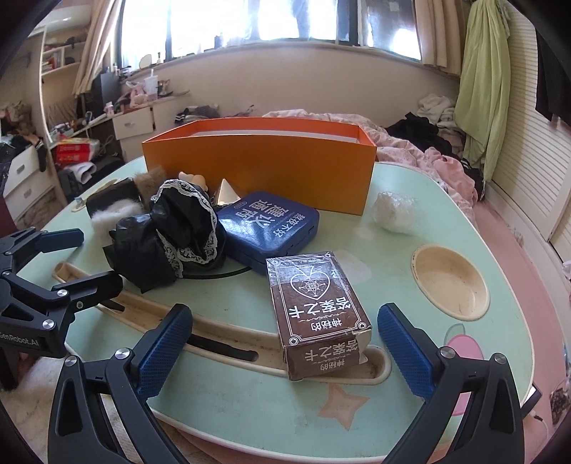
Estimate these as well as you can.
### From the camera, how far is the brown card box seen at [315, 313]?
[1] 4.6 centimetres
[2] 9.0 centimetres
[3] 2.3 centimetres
2

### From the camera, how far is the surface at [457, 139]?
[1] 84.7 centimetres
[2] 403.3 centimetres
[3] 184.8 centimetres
1

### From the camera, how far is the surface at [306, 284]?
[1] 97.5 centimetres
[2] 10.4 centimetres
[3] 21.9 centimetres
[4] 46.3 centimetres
2

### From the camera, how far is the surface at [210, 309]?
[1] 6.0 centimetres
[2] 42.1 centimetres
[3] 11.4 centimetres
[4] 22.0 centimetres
3

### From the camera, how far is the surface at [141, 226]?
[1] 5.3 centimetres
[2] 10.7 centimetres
2

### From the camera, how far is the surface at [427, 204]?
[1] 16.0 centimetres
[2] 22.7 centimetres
2

